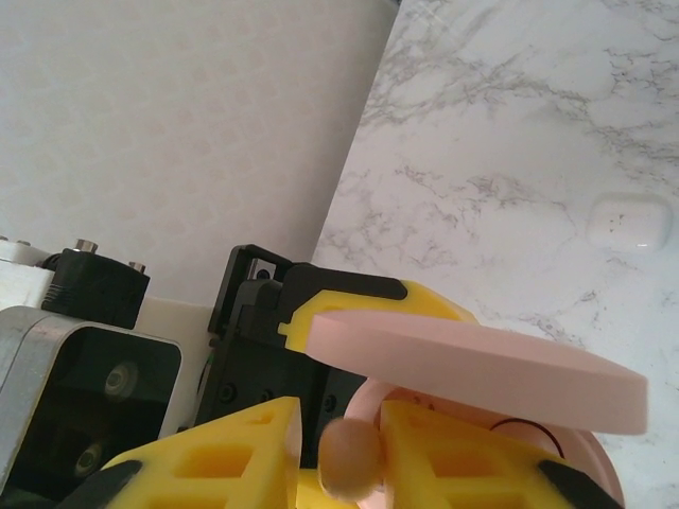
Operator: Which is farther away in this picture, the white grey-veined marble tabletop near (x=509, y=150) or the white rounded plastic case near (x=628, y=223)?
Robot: Between the white grey-veined marble tabletop near (x=509, y=150) and the white rounded plastic case near (x=628, y=223), the greater distance from the camera belongs to the white grey-veined marble tabletop.
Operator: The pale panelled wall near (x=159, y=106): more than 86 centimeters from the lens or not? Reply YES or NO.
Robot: NO
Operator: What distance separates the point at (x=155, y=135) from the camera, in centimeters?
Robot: In camera coordinates, the point at (x=155, y=135) has a depth of 61.9 centimeters.
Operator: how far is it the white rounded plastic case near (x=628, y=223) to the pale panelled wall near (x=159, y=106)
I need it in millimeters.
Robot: The straight-line distance between the white rounded plastic case near (x=628, y=223) and the pale panelled wall near (x=159, y=106) is 605 millimeters.
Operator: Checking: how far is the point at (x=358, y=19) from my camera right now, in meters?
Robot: The point at (x=358, y=19) has a depth from the camera of 0.768 meters.
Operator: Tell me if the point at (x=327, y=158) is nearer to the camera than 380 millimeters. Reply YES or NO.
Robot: NO
